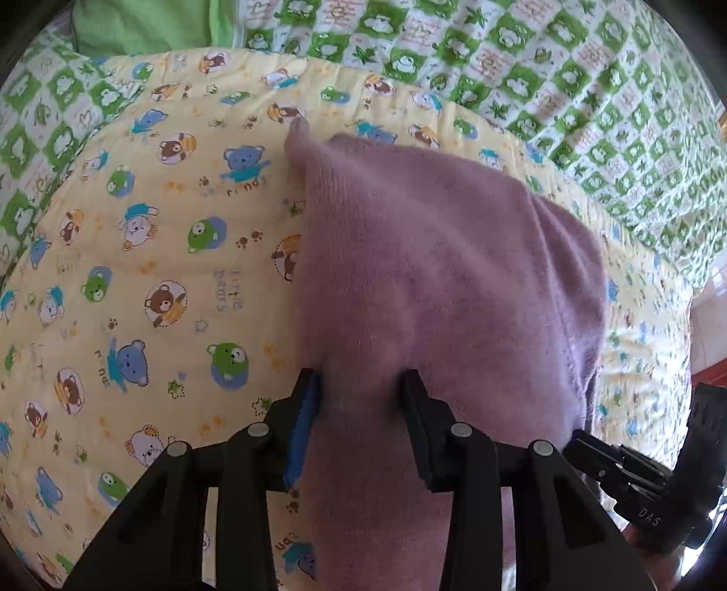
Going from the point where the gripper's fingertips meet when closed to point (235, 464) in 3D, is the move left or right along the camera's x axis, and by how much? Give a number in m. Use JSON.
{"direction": "left", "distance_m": 0.031}

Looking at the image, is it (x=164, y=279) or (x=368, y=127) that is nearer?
(x=164, y=279)

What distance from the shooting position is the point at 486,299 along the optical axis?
12.2 cm

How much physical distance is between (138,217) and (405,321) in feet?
0.582

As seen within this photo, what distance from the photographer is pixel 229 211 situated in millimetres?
154

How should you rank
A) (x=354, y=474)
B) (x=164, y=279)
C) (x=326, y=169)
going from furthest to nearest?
(x=164, y=279) → (x=326, y=169) → (x=354, y=474)

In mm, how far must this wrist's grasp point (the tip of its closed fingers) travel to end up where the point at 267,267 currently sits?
82

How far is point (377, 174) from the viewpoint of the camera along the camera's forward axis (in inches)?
5.34

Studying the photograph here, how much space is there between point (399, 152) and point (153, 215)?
161mm

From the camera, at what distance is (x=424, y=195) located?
139mm

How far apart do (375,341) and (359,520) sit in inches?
3.04

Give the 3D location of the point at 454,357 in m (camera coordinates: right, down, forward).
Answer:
(0.041, 0.022, 0.113)

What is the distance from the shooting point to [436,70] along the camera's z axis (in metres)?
0.202

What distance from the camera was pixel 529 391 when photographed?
0.119 metres

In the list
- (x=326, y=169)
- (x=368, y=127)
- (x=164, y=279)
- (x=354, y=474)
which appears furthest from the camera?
(x=368, y=127)

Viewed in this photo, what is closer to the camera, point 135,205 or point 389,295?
point 389,295

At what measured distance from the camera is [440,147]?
208 millimetres

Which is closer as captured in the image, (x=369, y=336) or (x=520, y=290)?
(x=369, y=336)

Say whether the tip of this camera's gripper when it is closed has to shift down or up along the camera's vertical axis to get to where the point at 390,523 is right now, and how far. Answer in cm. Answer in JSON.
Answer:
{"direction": "down", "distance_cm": 5.7}

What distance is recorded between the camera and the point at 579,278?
0.147 metres

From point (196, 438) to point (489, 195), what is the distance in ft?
0.717

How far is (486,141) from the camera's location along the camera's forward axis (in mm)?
221

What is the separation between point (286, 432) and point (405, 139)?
0.730 feet

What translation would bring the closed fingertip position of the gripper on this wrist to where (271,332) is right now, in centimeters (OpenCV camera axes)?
(-4.8, -2.0, 1.9)

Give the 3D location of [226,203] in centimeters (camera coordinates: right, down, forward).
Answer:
(-8.2, -6.4, 15.4)

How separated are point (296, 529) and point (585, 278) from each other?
24.1 cm

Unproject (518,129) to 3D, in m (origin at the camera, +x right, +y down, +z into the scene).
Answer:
(0.185, -0.203, 0.237)
